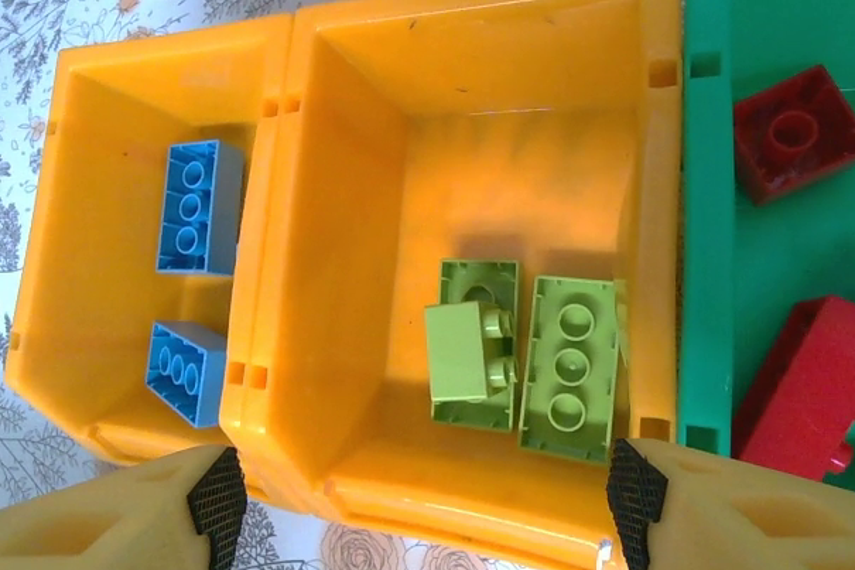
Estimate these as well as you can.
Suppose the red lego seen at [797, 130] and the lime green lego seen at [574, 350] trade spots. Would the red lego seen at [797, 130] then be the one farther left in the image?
Yes.
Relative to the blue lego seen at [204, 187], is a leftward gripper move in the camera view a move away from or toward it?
Toward.
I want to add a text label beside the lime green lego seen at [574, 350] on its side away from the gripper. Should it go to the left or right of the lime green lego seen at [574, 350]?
Right.
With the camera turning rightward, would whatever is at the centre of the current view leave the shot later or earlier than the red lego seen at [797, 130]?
Earlier.
